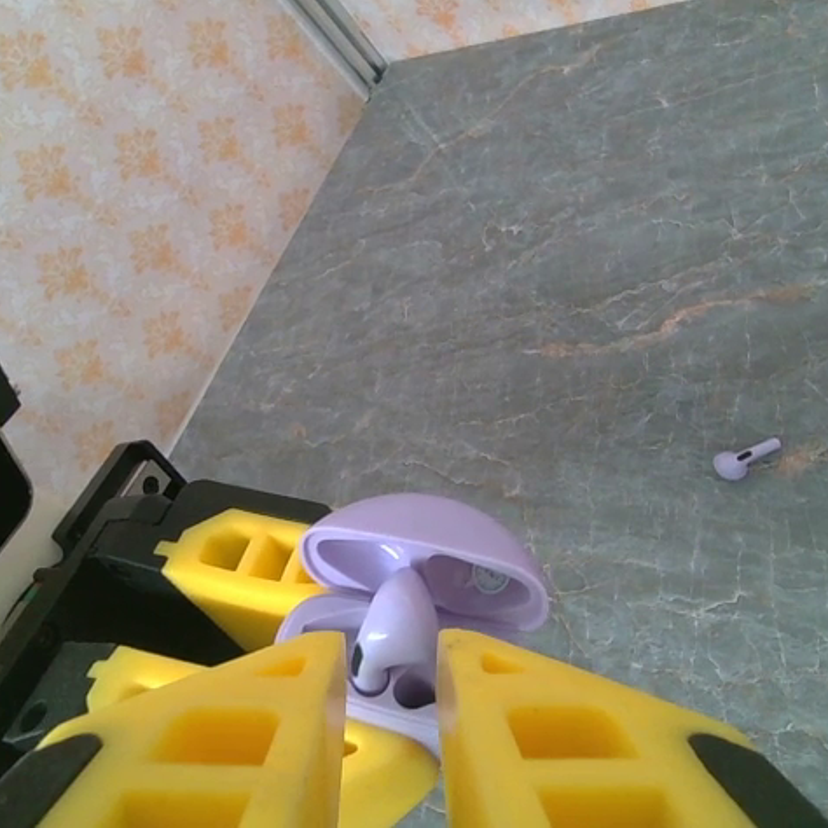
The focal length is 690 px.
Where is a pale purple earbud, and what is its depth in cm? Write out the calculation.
Location: (400, 627)
Endpoints: (381, 691), (420, 575)
Size in pixels = √((420 - 381)² + (691 - 575)²) = 122 px
Real size ≈ 2.1 cm
Distance from the camera = focal length · real size / size in pixels = 690 · 2.1 / 122 = 11.9 cm
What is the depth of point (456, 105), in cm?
66.1
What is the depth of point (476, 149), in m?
0.612
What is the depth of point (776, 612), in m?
0.316
